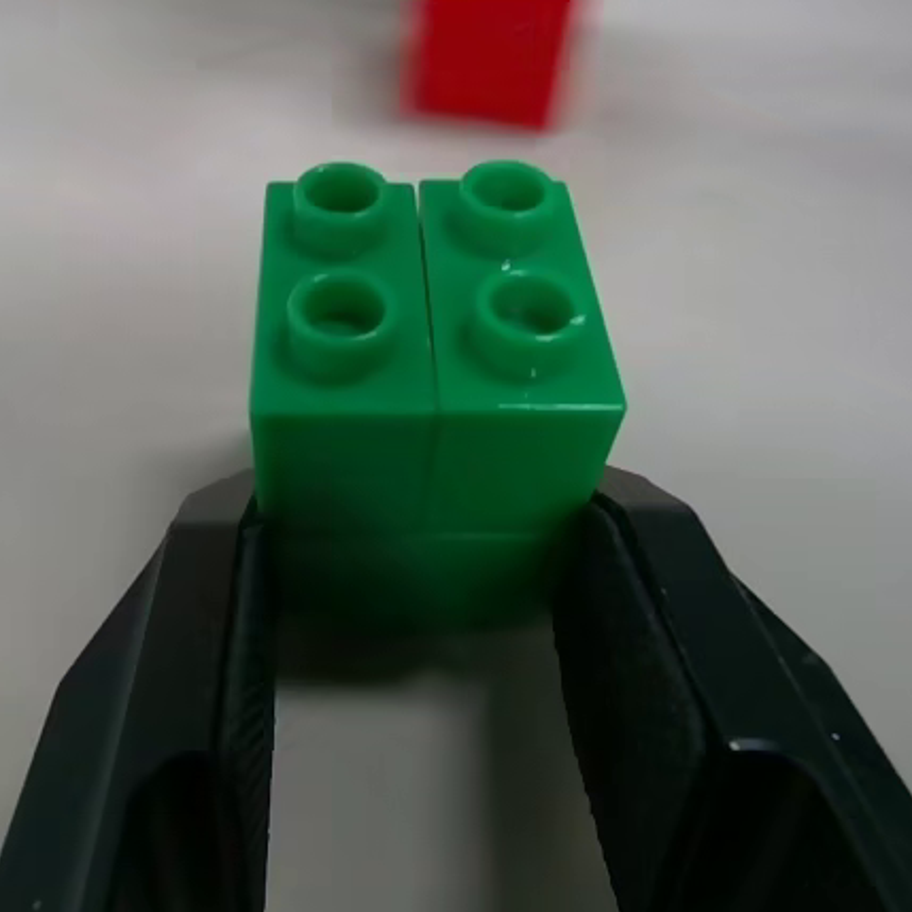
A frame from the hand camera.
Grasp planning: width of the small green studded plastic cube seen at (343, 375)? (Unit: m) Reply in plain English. 0.016 metres wide.
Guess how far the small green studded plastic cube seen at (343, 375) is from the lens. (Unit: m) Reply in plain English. Around 0.074 metres.
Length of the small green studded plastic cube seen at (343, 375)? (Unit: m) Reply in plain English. I'd put the small green studded plastic cube seen at (343, 375) at 0.038 metres.
